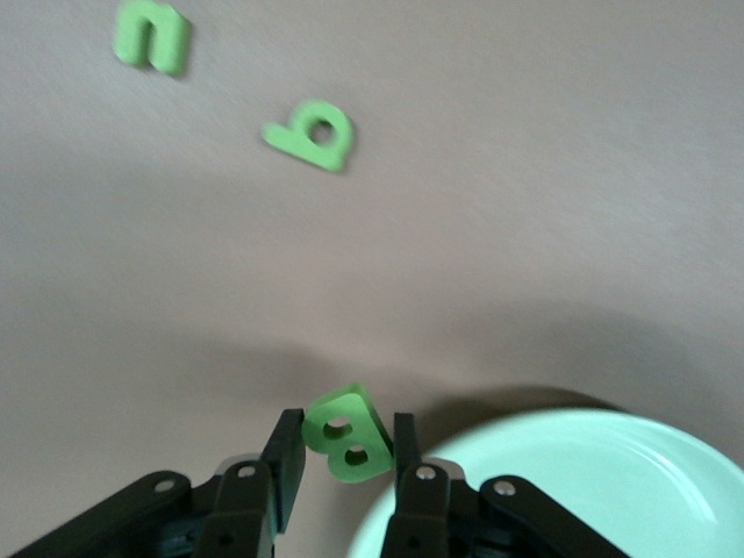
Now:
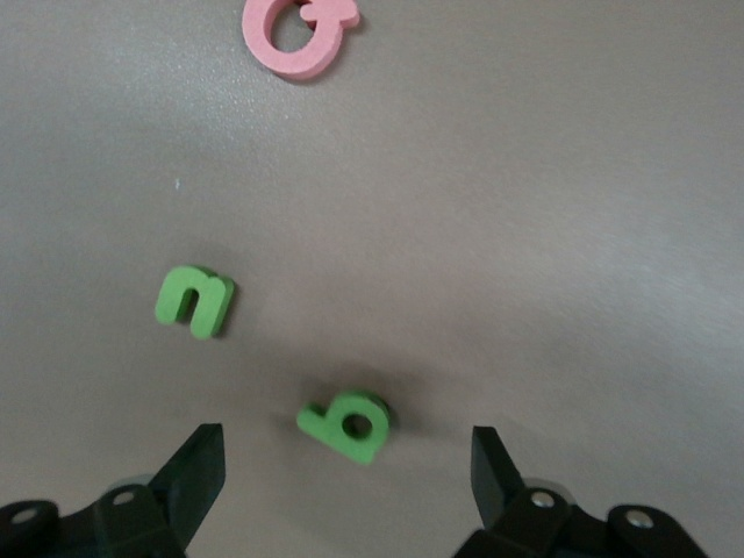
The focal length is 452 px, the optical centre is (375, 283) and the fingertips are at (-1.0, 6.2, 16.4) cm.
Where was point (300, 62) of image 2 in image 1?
out of view
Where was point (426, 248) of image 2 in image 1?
out of view
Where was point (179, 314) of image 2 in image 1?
[138, 50]
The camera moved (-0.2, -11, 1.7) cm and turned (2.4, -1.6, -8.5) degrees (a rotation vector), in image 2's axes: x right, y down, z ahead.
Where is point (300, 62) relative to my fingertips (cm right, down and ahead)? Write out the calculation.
In image 1: out of view, so can't triangulate
Estimated depth: about 15.1 cm
Right of the camera = (x - centre x) * depth / focal length = (300 - 375) * 15.1 / 452 = -2.5 cm
Down from the camera = (y - centre y) * depth / focal length = (62 - 283) * 15.1 / 452 = -7.4 cm
From the fingertips = (right, down, depth) - fingertips = (-2.5, -7.4, 15.1) - (-1.0, 6.2, 16.4) = (-1.5, -13.6, -1.3) cm
Is that point where the fingertips would close? no
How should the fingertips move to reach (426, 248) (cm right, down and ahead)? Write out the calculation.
In image 1: out of view, so can't triangulate
Estimated depth: about 16.5 cm
Right of the camera = (x - centre x) * depth / focal length = (426 - 375) * 16.5 / 452 = 1.9 cm
Down from the camera = (y - centre y) * depth / focal length = (248 - 283) * 16.5 / 452 = -1.3 cm
From the fingertips = (right, down, depth) - fingertips = (1.9, -1.3, 16.5) - (-1.0, 6.2, 16.4) = (2.9, -7.5, 0.1) cm
Is that point where the fingertips would close? no
